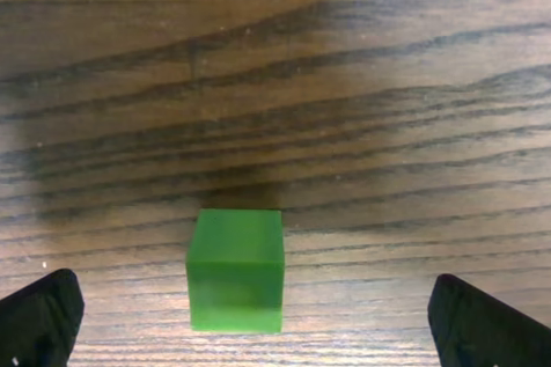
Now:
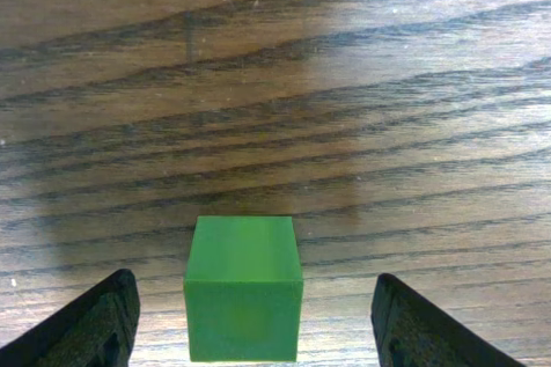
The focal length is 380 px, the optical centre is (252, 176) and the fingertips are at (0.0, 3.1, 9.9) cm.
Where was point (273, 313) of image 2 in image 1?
[260, 291]
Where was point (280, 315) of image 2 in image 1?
[266, 293]
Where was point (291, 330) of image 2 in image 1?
[274, 304]
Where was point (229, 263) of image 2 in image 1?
[224, 247]
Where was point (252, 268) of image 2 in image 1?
[244, 252]
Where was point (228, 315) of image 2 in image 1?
[222, 290]
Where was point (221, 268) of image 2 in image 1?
[217, 250]
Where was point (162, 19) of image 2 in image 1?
[171, 45]
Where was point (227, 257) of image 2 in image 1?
[223, 244]
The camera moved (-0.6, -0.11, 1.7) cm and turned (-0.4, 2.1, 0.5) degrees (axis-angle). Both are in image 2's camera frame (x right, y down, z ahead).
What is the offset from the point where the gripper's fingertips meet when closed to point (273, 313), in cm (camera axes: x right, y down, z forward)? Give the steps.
Match in image 1: (260, 291)
Lens distortion: small
Without the rotation = (260, 291) rotated by (0.4, -2.1, -0.5) degrees = (247, 288)
Disparity in x = 247 - 273 = -26 px
Pixels from centre = 247 - 252 = -5 px
Depth = (focal length · move right - pixels from centre · move ahead) / disparity = (380 · (-0.6) - (-5) · 1.7) / (-26) = (-228 - (-8.5)) / (-26) = -219.5 / (-26) = 8.4 cm
Right of the camera = (x - centre x) · depth / focal length = (273 - 252) · 8.4 / 380 = 0.5 cm
Down from the camera = (y - centre y) · depth / focal length = (313 - 176) · 8.4 / 380 = 3.0 cm
Offset = (right, down, depth) - fingertips = (0.5, 3.0, 8.4) - (0.0, 3.1, 9.9) = (0.5, -0.1, -1.5) cm
Would the fingertips close on that exact spot? yes
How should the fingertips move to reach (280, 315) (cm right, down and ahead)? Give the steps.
Match in image 1: (266, 293)
Lens distortion: small
Without the rotation = (266, 293) rotated by (0.4, -2.1, -0.5) degrees = (253, 290)
Disparity in x = 253 - 280 = -27 px
Pixels from centre = 253 - 252 = 1 px
Depth = (focal length · move right - pixels from centre · move ahead) / disparity = (380 · (-0.6) - 1 · 1.7) / (-27) = (-228 - 1.7) / (-27) = -229.7 / (-27) = 8.5 cm
Right of the camera = (x - centre x) · depth / focal length = (280 - 252) · 8.5 / 380 = 0.6 cm
Down from the camera = (y - centre y) · depth / focal length = (315 - 176) · 8.5 / 380 = 3.1 cm
Offset = (right, down, depth) - fingertips = (0.6, 3.1, 8.5) - (0.0, 3.1, 9.9) = (0.6, 0.0, -1.4) cm
Would the fingertips close on that exact spot? yes
